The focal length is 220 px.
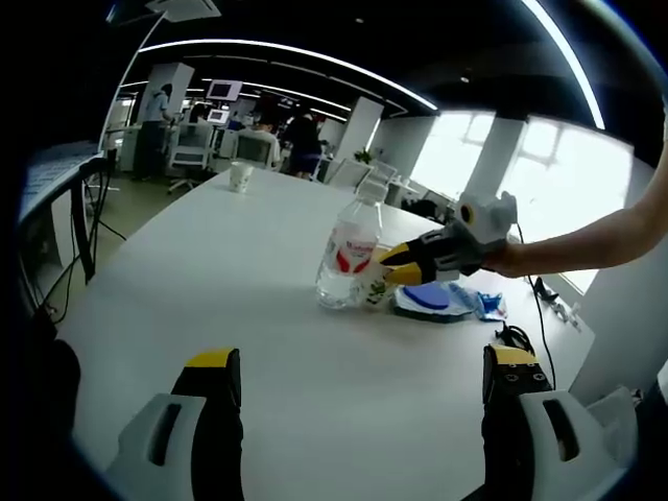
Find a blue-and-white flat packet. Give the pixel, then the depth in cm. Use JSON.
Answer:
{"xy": [438, 301], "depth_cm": 40.3}

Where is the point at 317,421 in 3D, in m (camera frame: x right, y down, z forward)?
(-0.033, 0.147, 0.156)

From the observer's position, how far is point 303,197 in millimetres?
734

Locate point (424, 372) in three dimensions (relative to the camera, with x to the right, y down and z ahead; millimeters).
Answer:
(91, 150, 251)

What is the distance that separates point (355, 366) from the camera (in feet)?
0.75

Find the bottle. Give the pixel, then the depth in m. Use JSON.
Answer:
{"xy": [348, 259], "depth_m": 0.267}

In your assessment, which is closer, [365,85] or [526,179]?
[526,179]

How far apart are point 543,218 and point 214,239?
2.90 metres

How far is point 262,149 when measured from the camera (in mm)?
1862

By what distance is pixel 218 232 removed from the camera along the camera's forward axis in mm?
356

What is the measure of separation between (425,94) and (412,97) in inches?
18.56

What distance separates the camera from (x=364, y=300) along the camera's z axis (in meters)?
0.33

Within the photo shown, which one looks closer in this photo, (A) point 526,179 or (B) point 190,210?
(B) point 190,210

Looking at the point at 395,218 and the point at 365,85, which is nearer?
the point at 395,218

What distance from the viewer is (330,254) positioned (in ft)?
0.90

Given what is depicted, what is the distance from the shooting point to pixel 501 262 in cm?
26.5

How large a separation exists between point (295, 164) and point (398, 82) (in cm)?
294.9

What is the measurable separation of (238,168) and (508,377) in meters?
0.68

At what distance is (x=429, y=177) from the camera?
3.91m
